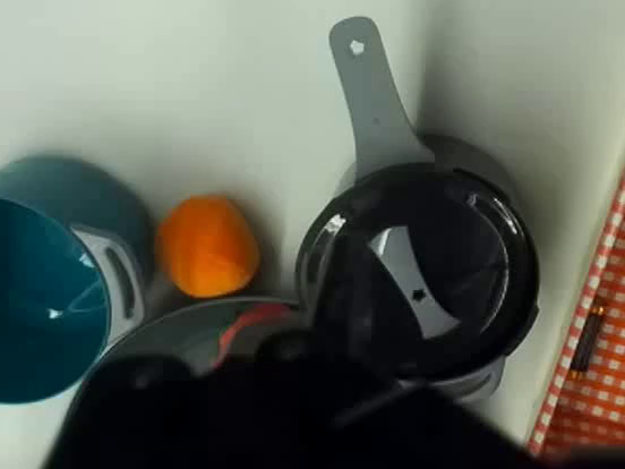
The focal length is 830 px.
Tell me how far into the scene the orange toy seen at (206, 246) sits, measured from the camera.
17.4 in
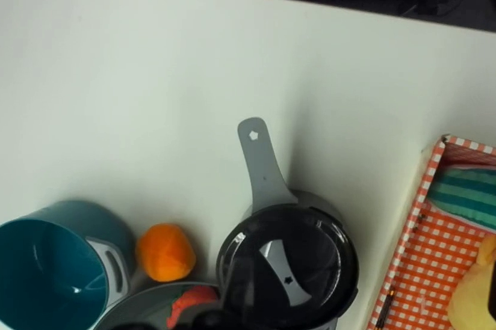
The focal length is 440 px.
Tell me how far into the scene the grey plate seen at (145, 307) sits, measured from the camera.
17.9 in
